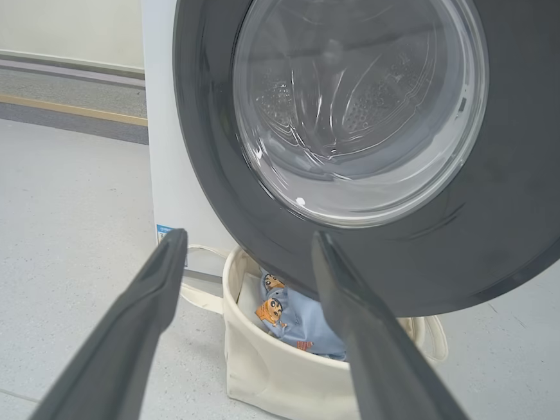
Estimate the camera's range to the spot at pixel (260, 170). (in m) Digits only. 0.541
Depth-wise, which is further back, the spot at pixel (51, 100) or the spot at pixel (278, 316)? spot at pixel (51, 100)
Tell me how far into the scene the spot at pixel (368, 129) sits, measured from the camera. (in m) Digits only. 0.515
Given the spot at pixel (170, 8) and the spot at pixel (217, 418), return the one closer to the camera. spot at pixel (170, 8)
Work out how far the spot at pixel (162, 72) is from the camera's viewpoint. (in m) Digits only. 0.485
